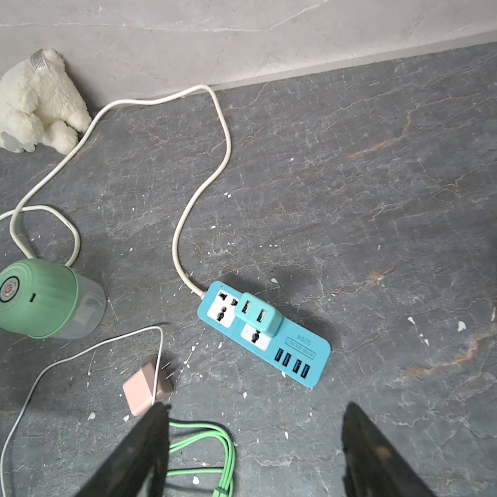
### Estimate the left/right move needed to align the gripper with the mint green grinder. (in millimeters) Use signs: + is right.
-248

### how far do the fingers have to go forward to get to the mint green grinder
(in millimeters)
206

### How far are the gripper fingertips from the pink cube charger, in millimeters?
302

